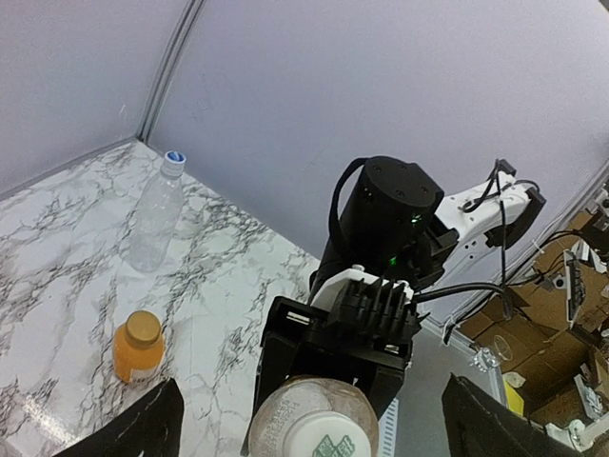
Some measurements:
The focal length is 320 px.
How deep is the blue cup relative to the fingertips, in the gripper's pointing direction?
There isn't a blue cup in this view.
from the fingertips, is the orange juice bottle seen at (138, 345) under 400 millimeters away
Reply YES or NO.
YES.
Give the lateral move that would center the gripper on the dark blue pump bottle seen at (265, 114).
I can't answer that: there isn't a dark blue pump bottle in the photo.
